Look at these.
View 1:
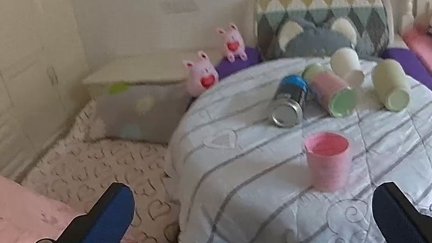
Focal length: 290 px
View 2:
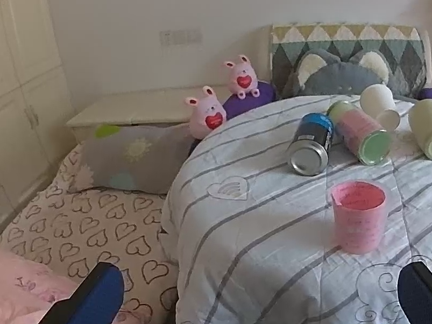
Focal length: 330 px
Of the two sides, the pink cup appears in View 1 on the right.
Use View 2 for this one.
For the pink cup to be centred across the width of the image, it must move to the left.
